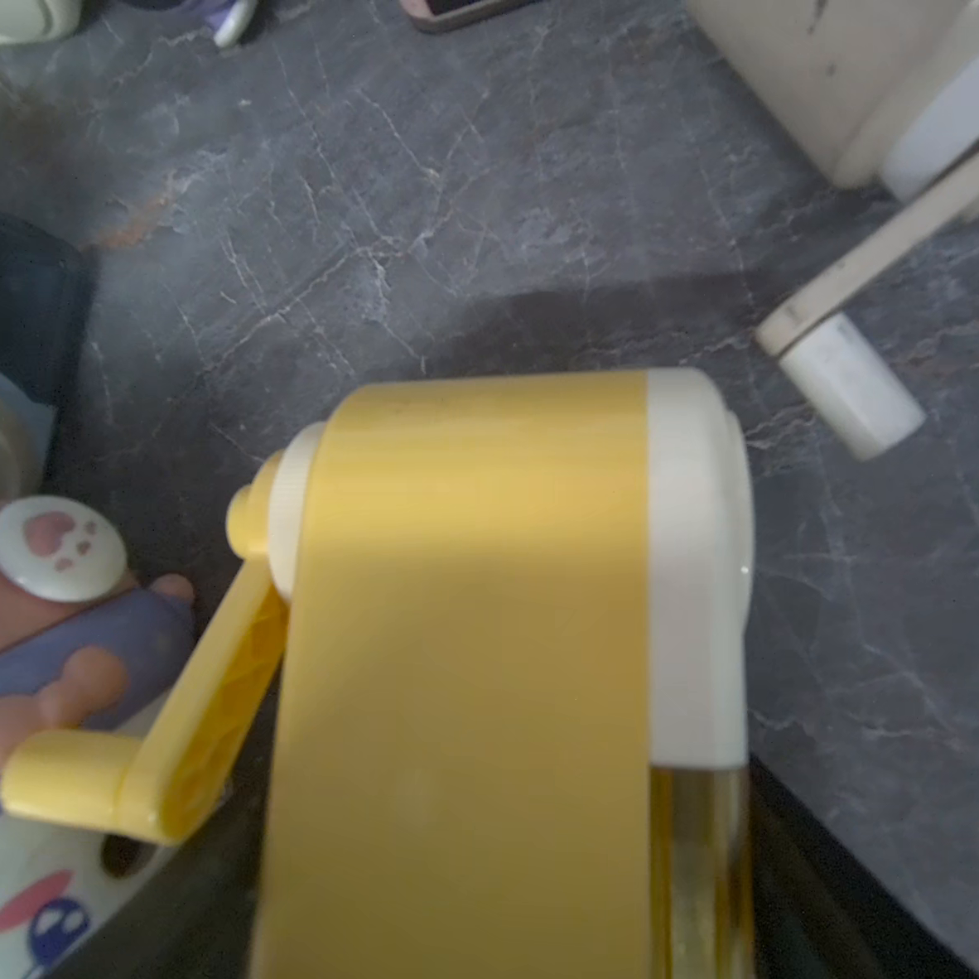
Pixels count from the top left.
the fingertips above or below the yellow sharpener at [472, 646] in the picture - below
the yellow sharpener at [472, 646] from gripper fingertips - 41 mm
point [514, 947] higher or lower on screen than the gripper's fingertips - lower
